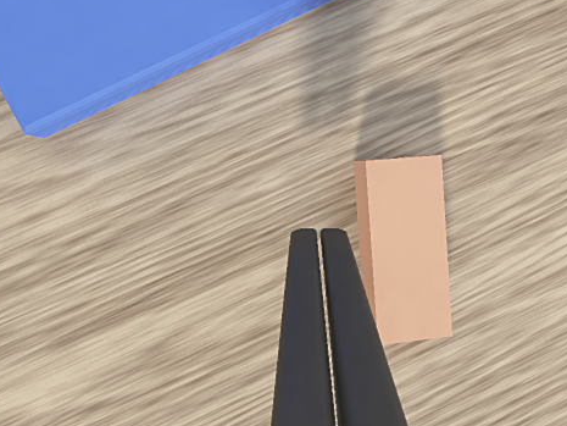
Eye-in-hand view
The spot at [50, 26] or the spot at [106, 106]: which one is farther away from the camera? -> spot at [106, 106]
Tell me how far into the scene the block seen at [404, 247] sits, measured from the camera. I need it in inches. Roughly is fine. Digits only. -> 7
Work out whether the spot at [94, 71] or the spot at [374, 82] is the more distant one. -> spot at [374, 82]
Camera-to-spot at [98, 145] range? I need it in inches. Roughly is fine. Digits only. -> 7
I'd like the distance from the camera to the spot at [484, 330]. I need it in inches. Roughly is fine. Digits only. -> 8
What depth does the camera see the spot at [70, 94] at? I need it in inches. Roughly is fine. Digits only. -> 6
